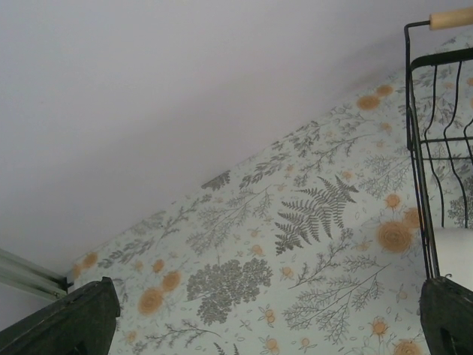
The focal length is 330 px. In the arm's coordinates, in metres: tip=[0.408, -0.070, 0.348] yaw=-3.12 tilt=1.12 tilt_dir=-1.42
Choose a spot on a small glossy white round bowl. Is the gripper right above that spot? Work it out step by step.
Small glossy white round bowl: at (470, 257)
Spot straight below the gripper: below the picture
Offset right in the picture ≈ 0.127 m
Offset up in the picture ≈ 0.090 m
Picture right, in the arm's axes = (cos(yaw), sin(yaw)) = (cos(-3.12), sin(-3.12)) = (-1.000, -0.022)
Picture up, in the arm's axes = (-sin(yaw), cos(yaw)) = (0.022, -1.000)
Move = offset right × picture right + offset up × picture up = 0.127 × (-1.000, -0.022) + 0.090 × (0.022, -1.000) = (-0.125, -0.093) m
New position = tip + move = (0.408, -0.070) + (-0.125, -0.093) = (0.283, -0.163) m
Length of the move = √((-0.125)² + (-0.093)²) = 0.156 m
Lined up (within 0.02 m)? 0.156 ≥ 0.02, so no
